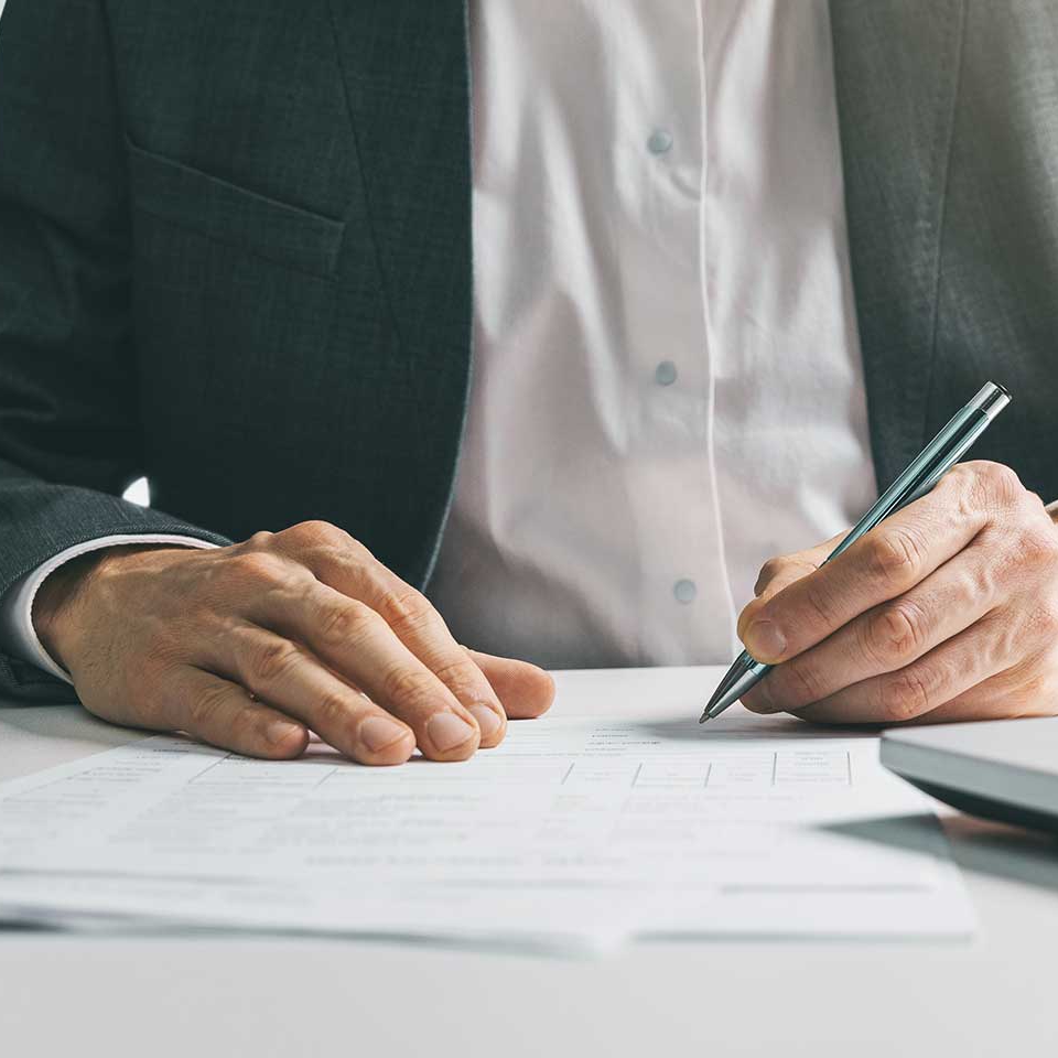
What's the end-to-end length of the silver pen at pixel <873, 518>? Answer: 5.1 inches
